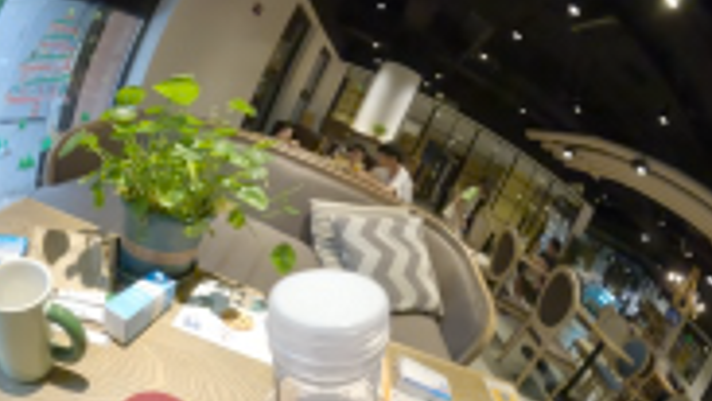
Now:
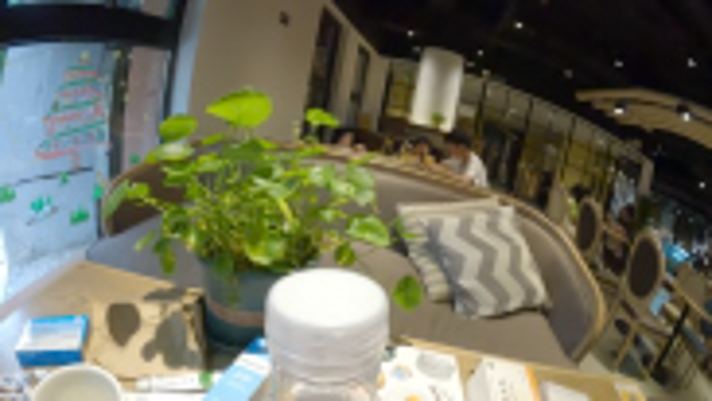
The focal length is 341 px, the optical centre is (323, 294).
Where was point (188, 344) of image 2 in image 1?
[101, 270]
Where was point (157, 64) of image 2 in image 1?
[129, 31]
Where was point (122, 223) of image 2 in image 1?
[62, 175]
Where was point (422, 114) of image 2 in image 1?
[365, 123]
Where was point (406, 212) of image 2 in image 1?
[318, 206]
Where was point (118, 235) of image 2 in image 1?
[57, 184]
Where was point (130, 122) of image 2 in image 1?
[89, 82]
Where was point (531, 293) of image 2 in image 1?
[424, 298]
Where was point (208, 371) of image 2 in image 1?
[113, 293]
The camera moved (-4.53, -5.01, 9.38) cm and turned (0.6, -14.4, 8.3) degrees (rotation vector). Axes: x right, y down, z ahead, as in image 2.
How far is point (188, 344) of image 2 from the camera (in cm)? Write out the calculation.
Same point in image 1: (101, 270)
Lens distortion: too large to triangulate
Depth ≈ 37.5 cm
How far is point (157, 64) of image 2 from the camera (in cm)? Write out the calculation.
Same point in image 1: (129, 31)
Lens distortion: too large to triangulate
Depth ≈ 120.8 cm
